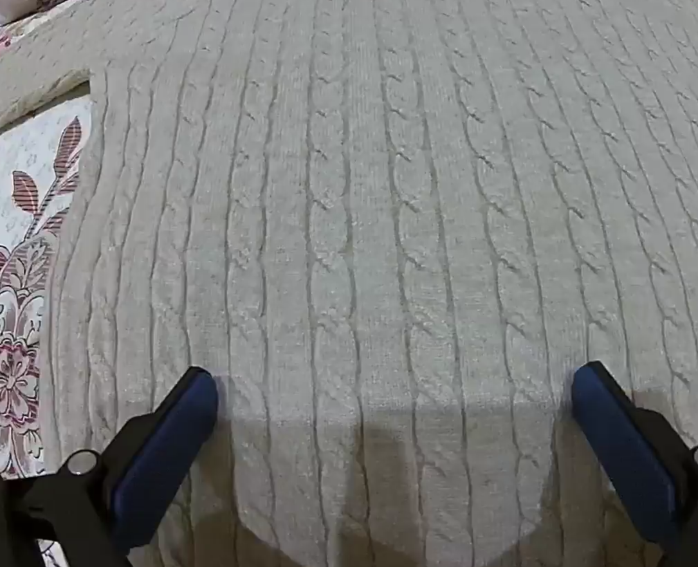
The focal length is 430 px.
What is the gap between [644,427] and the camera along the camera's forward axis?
7.0 cm

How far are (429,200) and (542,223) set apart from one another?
0.036 meters

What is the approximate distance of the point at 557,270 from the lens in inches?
4.49

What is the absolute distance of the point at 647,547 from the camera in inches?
3.18

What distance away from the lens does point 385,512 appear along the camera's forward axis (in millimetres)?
97

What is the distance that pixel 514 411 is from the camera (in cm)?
10.2

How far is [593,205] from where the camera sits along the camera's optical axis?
0.397 feet

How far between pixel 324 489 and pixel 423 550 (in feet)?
0.097

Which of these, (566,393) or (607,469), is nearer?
(607,469)

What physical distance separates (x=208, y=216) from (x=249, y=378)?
0.055 meters

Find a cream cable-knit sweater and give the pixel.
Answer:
(398, 189)

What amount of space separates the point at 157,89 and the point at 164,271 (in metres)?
0.093

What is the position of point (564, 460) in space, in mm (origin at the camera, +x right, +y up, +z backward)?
(55, -48, -95)

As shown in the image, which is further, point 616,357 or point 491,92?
point 491,92

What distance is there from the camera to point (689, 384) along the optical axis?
0.311 feet

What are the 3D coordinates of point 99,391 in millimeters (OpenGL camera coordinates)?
(-80, -35, -116)

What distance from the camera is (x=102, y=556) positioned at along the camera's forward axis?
4.7 centimetres

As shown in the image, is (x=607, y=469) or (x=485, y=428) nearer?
(x=607, y=469)
